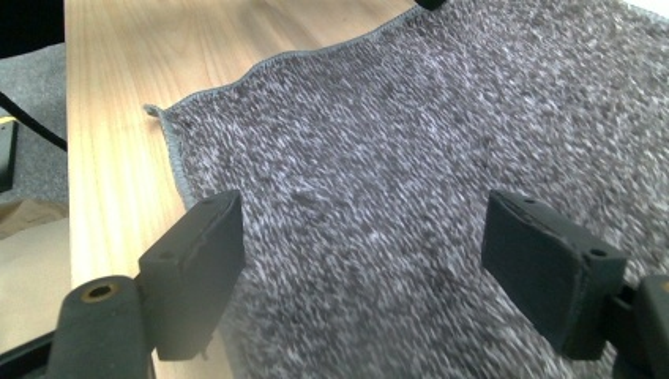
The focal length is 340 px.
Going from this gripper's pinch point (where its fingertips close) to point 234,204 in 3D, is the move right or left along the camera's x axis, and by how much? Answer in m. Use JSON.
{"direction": "left", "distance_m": 0.035}

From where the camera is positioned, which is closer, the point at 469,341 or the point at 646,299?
the point at 646,299

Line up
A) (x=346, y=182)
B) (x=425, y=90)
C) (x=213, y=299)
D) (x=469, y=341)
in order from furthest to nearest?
(x=425, y=90)
(x=346, y=182)
(x=469, y=341)
(x=213, y=299)

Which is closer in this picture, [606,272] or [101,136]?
[606,272]

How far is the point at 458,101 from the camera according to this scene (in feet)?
0.570

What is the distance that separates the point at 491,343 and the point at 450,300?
0.059 ft

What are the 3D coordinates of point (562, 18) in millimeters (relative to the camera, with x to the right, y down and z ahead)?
(137, -103, 203)

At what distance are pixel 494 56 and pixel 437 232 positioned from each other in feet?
0.384

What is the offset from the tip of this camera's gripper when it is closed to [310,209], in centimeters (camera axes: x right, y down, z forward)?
(-1.9, 0.0, 3.4)

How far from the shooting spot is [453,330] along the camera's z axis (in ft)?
0.383

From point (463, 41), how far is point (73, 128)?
0.226 meters

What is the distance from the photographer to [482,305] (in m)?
0.120

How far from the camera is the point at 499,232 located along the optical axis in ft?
0.294

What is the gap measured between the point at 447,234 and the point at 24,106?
1.705 m

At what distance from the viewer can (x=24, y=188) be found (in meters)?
1.055

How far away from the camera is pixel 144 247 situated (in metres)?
0.144

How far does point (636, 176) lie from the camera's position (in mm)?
140

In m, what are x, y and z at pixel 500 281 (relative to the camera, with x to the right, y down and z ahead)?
(0.044, 0.024, 0.090)

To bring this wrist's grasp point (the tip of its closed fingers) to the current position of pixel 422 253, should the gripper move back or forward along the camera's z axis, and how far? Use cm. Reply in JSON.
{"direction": "forward", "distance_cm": 2.0}

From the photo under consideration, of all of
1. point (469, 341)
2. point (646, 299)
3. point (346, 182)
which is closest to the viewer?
point (646, 299)

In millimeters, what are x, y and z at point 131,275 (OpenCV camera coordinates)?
(-81, 34, 137)

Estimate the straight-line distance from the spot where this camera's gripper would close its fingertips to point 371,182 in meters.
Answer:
0.042

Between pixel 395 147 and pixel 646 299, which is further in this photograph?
pixel 395 147

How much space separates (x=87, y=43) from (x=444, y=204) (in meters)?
0.256

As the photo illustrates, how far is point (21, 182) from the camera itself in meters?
1.069

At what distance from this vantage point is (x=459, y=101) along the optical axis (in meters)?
0.174

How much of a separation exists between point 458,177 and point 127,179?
15.5cm
